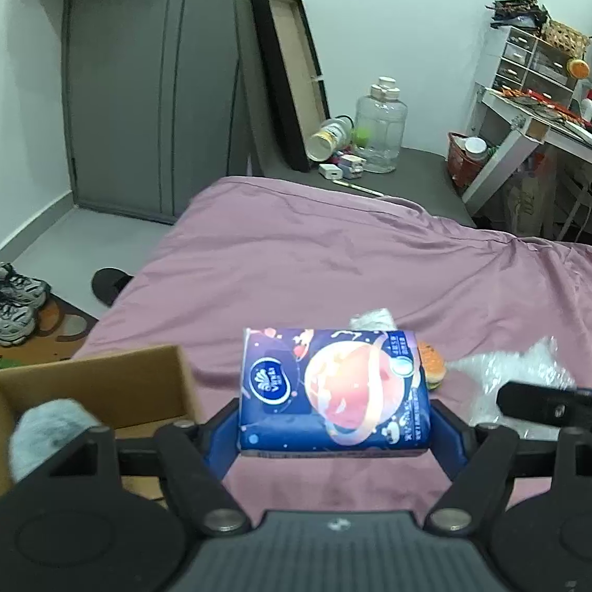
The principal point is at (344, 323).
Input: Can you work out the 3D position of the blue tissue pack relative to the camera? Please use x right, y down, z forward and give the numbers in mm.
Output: -7, 26, 132
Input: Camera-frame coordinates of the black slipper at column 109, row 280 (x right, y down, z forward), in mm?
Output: -654, -98, 976
